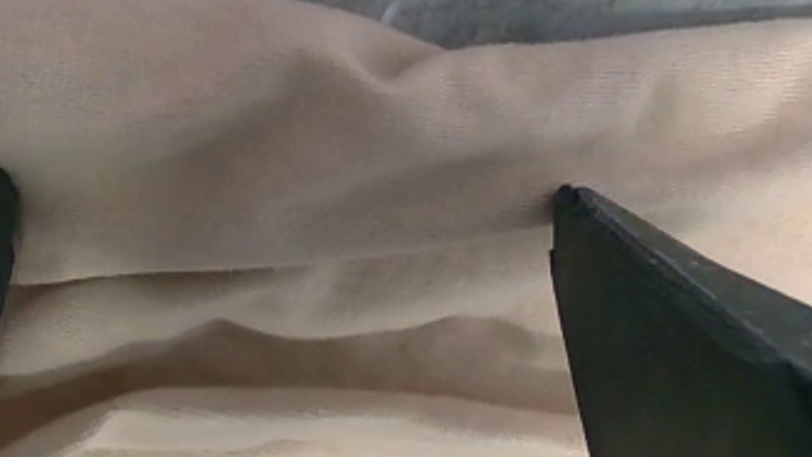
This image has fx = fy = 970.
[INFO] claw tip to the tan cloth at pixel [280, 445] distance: 65 millimetres.
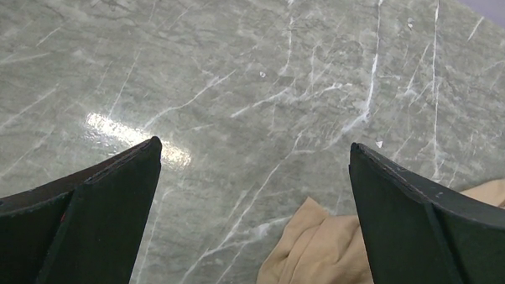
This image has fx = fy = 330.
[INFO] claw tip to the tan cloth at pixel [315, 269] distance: 266 millimetres.
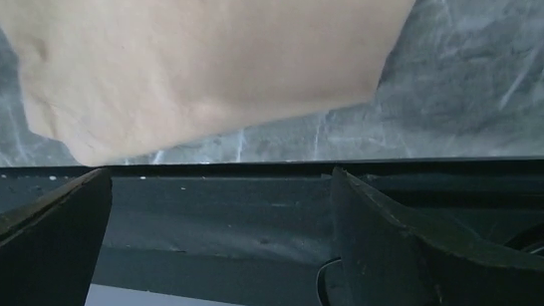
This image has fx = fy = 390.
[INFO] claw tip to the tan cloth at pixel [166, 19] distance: 76 millimetres.
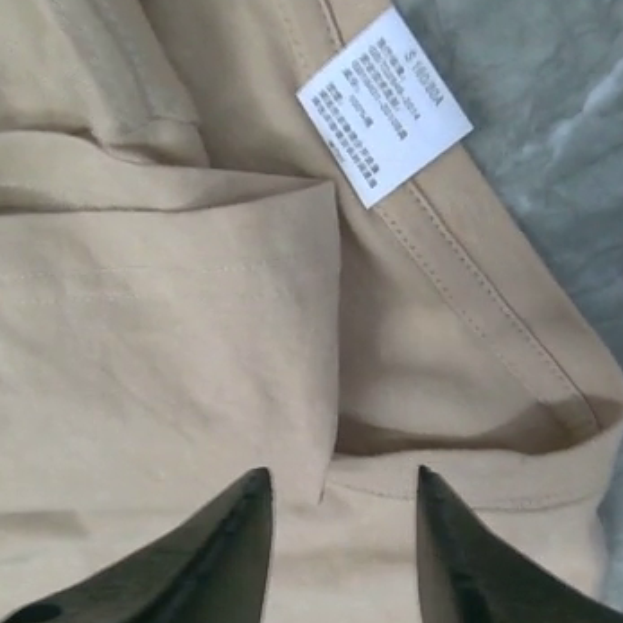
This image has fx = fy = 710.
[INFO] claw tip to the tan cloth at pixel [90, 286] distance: 89 millimetres.
